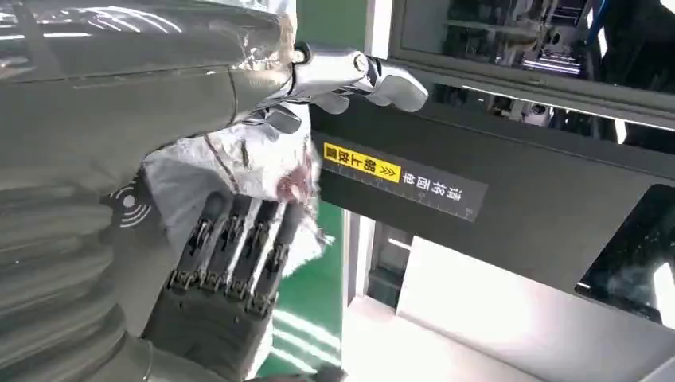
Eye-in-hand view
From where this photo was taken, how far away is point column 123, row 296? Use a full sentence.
From the look of it, point column 123, row 296 is 371 millimeters from the camera.
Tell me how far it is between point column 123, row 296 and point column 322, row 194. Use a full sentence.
The distance separating point column 123, row 296 and point column 322, row 194 is roughly 254 millimeters.
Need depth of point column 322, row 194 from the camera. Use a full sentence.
The camera is separated from point column 322, row 194 by 454 millimeters.
